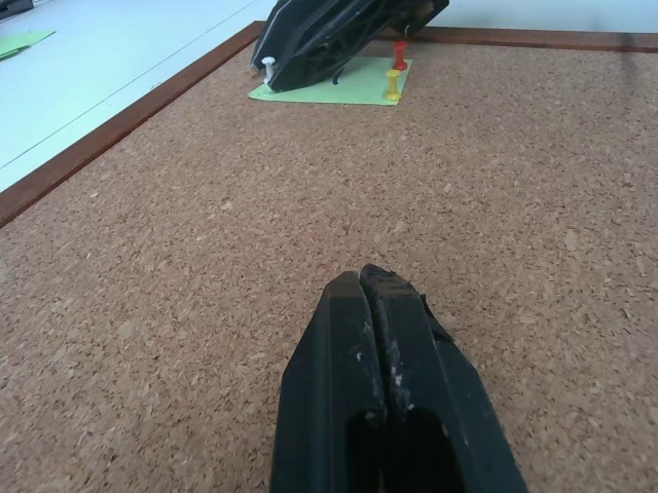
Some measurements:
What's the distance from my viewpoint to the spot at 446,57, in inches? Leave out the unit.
8.2
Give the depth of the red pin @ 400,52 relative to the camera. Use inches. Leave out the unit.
8.0
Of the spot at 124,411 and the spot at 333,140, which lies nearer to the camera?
spot at 124,411
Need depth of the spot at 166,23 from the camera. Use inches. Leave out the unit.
13.9
